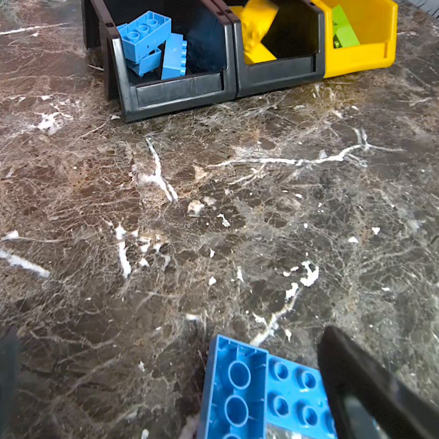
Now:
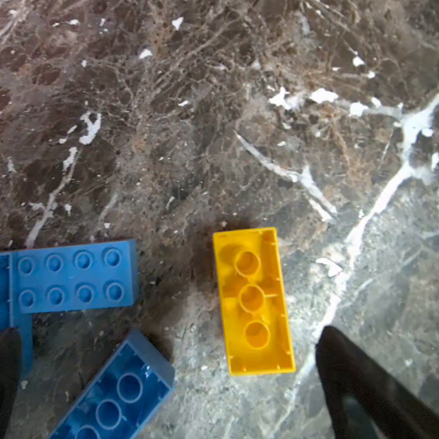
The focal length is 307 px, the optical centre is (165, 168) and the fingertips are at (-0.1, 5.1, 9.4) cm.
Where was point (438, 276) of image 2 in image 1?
out of view
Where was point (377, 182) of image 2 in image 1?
out of view
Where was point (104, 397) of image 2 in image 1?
out of view
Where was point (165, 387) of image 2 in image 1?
out of view
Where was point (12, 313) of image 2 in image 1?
[265, 416]
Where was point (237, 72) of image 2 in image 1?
[426, 284]
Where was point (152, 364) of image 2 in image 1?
out of view
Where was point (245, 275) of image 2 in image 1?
out of view
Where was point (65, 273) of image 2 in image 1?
[316, 396]
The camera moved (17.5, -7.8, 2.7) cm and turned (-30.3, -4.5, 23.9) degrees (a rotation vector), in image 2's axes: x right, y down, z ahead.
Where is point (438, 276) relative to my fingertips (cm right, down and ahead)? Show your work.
In image 1: out of view, so can't triangulate
Estimated depth ~ 16.4 cm
Right of the camera ~ 14.7 cm
Down from the camera ~ 5.4 cm
From the fingertips = (right, down, depth) - fingertips = (14.7, 5.4, 16.4) - (-0.1, 5.1, 9.4) = (14.8, 0.3, 7.0) cm
Is that point where the fingertips would close? no
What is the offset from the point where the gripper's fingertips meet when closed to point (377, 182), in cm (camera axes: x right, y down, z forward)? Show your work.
In image 1: out of view, so can't triangulate
Estimated depth ~ 17.3 cm
Right of the camera = (x - centre x) * depth / focal length = (377 - 165) * 17.3 / 307 = 11.9 cm
Down from the camera = (y - centre y) * depth / focal length = (182 - 168) * 17.3 / 307 = 0.8 cm
From the fingertips = (right, down, depth) - fingertips = (11.9, 0.8, 17.3) - (-0.1, 5.1, 9.4) = (12.0, -4.3, 7.9) cm
Is that point where the fingertips would close? no
